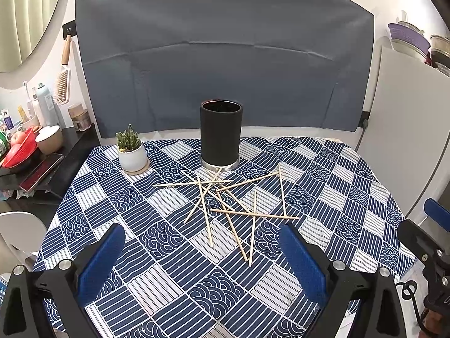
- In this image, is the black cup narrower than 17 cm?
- yes
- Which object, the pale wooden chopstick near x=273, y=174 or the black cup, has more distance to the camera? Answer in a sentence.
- The pale wooden chopstick is further away.
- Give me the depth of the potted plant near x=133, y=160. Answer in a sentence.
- That's 47.4 cm.
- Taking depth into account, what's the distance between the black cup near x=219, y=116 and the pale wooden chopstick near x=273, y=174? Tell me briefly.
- roughly 21.1 cm
